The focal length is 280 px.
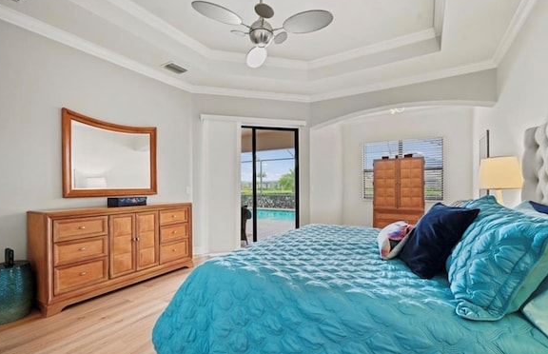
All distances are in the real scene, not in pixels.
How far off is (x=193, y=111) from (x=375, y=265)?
3859 millimetres

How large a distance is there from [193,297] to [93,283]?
1.88 m

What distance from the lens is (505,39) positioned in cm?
295

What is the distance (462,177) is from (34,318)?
677 centimetres

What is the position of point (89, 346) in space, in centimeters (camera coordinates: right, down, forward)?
(-134, 124, 199)

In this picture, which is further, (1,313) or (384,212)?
(384,212)

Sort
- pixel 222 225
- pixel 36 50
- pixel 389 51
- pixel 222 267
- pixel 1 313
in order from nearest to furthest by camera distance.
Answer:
pixel 222 267, pixel 1 313, pixel 36 50, pixel 389 51, pixel 222 225

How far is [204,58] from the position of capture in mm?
3911

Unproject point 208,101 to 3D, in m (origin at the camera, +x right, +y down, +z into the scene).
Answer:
(-1.08, -1.25, 4.64)

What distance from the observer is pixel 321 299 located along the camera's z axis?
3.98 feet

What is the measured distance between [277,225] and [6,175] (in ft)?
13.1

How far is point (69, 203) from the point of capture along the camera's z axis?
304cm

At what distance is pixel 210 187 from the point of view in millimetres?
4626

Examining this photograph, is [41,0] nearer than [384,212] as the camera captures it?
Yes

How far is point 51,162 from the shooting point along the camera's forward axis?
114 inches

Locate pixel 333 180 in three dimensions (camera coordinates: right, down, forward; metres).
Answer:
(1.30, 0.08, 6.05)

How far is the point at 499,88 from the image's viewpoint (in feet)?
11.1

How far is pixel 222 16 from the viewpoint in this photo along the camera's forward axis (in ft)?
7.49

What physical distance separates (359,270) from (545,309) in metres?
0.74

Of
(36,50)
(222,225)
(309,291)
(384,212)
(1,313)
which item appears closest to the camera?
(309,291)

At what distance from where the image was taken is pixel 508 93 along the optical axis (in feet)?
9.75

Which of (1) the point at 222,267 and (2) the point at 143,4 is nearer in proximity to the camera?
(1) the point at 222,267

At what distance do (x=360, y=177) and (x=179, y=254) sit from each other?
14.5 ft
